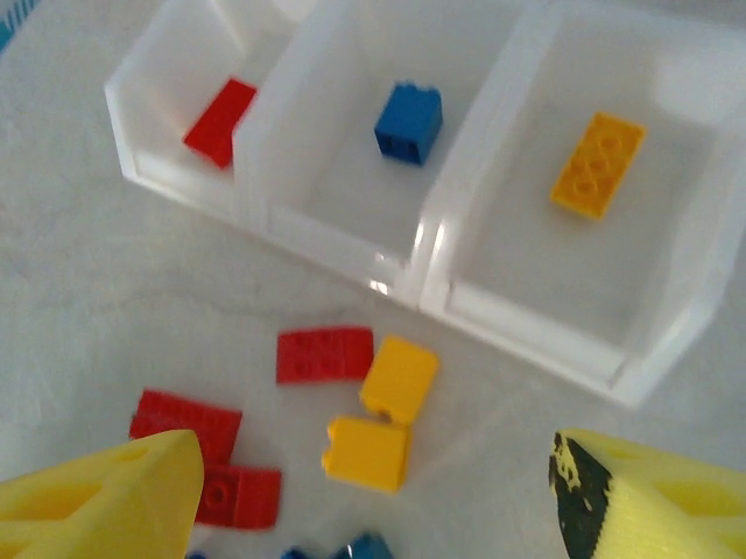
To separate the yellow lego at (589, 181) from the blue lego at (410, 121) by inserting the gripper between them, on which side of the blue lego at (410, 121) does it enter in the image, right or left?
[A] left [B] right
[B]
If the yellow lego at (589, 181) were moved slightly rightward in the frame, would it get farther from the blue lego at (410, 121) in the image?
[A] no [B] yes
[B]
